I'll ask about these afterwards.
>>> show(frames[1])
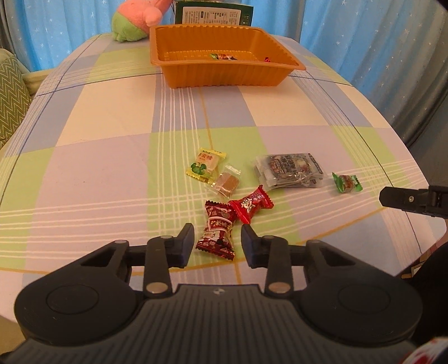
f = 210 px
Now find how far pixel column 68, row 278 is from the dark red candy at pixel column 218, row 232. 13.0 centimetres
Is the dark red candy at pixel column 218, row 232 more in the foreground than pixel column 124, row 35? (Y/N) Y
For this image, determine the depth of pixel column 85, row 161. 21.8 centimetres
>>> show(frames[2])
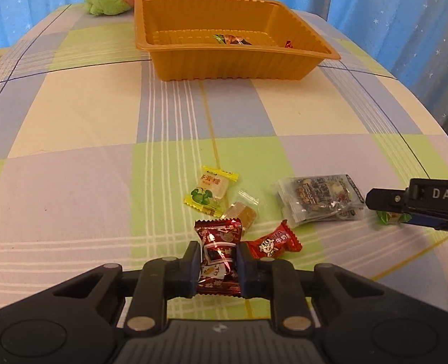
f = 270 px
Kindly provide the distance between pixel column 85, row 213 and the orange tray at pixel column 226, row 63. 23.1 centimetres
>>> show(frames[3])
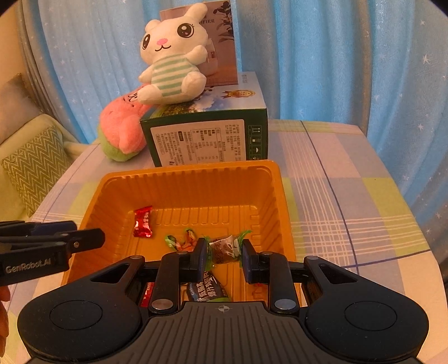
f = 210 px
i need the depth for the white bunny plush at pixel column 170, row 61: 26.8 centimetres
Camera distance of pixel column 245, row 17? 36.3 centimetres
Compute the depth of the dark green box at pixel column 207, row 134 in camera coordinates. 31.4 centimetres
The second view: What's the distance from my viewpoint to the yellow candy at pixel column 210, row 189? 20.9 centimetres
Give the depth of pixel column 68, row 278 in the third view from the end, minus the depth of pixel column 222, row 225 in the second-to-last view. -10.6 centimetres
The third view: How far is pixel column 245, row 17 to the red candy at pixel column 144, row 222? 49.1 centimetres
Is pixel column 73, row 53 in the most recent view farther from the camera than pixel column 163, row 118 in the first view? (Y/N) Y
